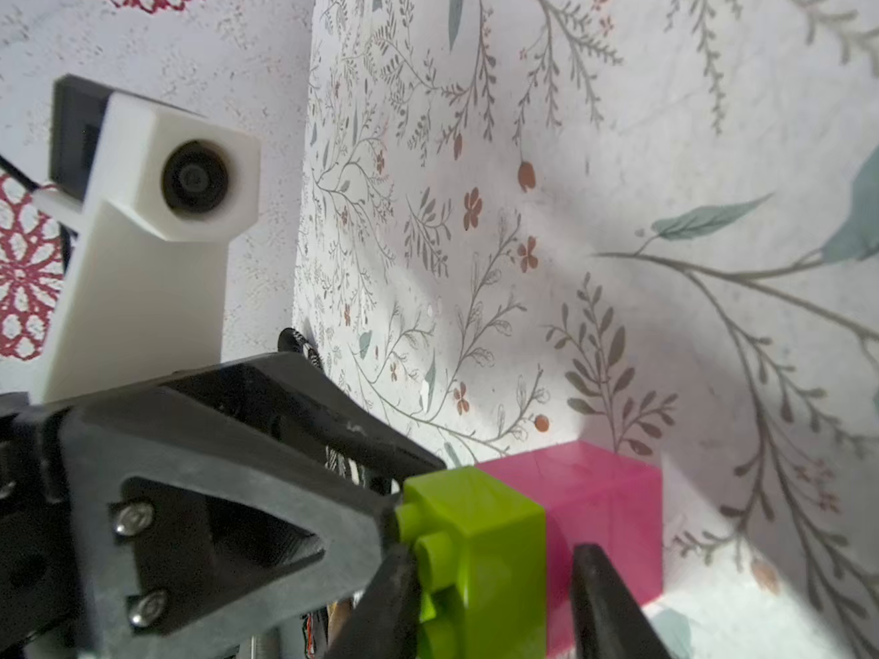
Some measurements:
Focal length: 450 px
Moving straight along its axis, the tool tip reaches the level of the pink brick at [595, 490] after 1.2 cm.
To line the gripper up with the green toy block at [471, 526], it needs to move 0.5 cm to the left.
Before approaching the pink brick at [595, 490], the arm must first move 2.2 cm to the right and 1.0 cm up.
